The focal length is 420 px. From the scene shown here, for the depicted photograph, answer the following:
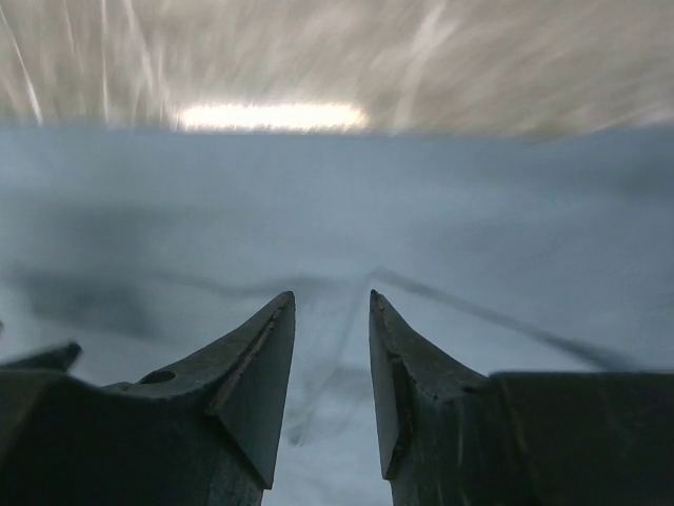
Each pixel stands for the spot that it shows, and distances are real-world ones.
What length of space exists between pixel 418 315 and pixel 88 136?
264 mm

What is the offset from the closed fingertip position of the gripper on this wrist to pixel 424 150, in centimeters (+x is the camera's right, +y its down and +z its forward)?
(5.1, -7.7, 9.1)

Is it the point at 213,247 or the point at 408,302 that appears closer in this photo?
the point at 408,302

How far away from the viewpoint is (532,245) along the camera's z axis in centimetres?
24.0

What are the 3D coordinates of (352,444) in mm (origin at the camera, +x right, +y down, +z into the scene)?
(5, 147, 313)

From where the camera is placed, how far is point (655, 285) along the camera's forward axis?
0.755ft

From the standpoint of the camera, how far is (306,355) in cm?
30.0

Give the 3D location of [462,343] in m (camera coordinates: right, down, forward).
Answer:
(0.076, 0.060, 0.268)

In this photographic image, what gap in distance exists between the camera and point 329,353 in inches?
11.62

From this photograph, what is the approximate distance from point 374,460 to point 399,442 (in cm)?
27.4

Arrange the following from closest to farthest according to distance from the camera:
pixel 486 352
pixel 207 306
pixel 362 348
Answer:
pixel 486 352 < pixel 362 348 < pixel 207 306

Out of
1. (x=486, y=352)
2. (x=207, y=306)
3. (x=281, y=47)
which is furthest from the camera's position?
(x=207, y=306)

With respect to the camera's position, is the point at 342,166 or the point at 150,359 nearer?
the point at 342,166

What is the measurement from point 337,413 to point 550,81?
256 mm

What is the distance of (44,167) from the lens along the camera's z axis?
12.24 inches

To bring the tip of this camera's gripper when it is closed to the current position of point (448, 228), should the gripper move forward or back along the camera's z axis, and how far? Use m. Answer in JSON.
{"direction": "forward", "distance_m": 0.100}

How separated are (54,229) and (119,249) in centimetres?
6.2

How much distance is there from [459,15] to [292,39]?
9.4 centimetres

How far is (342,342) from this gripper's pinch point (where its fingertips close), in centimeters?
14.7

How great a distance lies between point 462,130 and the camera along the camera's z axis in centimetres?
23.2

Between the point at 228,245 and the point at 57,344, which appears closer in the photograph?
the point at 228,245

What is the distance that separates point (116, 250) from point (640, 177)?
0.35 meters

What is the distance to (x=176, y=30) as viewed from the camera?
256mm

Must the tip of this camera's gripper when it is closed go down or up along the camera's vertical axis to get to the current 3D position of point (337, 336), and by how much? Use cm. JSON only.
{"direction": "down", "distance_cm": 4.1}

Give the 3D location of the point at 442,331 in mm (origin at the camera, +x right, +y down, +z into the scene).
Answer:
(63, 52, 269)

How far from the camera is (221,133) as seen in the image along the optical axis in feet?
0.88

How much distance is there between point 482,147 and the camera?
232mm
